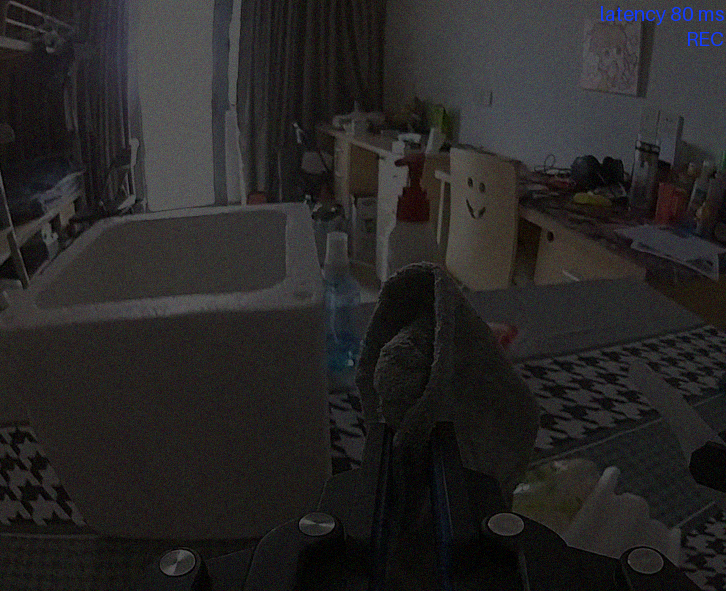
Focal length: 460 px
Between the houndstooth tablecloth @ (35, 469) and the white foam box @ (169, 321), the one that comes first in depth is the white foam box.
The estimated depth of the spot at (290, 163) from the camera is 319 cm.
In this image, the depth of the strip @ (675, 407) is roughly 16 cm.
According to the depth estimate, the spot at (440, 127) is 253 cm from the camera.
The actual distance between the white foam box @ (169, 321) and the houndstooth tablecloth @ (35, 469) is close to 25 cm.
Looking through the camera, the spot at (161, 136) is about 337 cm away.
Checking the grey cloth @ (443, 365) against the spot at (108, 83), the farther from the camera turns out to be the spot at (108, 83).
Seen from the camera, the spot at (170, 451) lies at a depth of 21 cm.
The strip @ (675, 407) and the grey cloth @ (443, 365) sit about 13 cm from each other.
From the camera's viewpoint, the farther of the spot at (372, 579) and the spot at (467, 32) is the spot at (467, 32).
